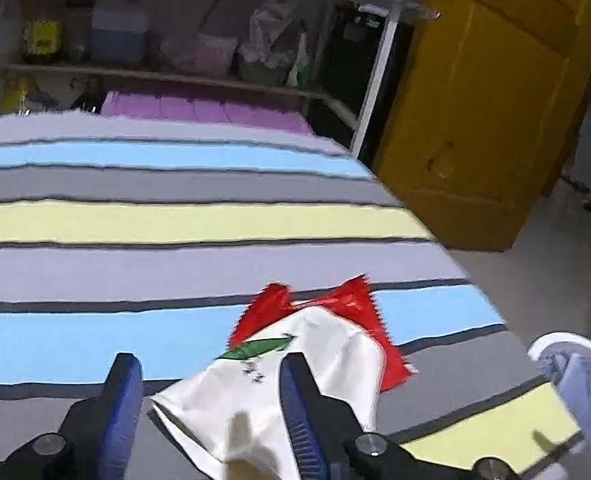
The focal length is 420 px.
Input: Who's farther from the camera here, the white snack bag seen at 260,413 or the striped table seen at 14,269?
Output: the striped table
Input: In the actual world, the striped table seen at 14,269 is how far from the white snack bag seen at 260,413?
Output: 16.0 cm
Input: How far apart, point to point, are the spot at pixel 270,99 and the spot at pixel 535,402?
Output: 113.3 cm
